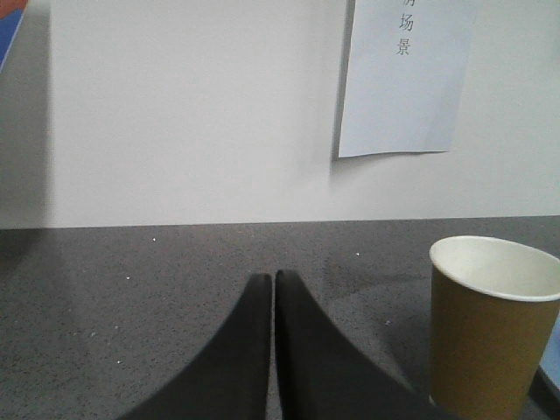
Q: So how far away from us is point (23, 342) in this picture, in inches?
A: 15.7 inches.
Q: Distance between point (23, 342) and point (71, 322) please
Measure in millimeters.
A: 44 millimeters.
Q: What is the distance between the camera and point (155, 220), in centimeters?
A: 68.6 centimeters.
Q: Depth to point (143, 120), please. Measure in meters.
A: 0.639 meters.
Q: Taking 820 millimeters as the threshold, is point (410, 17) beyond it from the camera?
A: No.
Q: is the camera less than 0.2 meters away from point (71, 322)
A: No.
